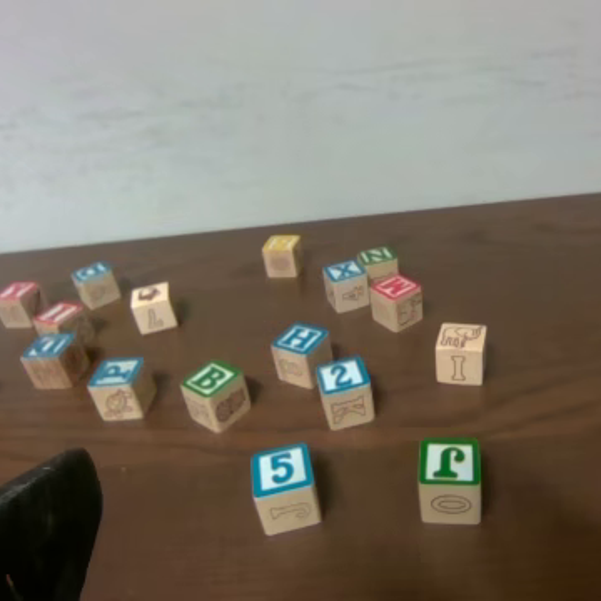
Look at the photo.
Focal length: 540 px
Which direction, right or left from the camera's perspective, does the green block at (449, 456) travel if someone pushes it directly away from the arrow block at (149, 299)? right
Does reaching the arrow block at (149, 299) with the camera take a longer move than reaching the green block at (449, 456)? yes
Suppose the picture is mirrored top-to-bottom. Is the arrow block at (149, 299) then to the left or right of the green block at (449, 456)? left
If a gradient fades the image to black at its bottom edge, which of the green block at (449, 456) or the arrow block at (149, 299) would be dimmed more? the green block
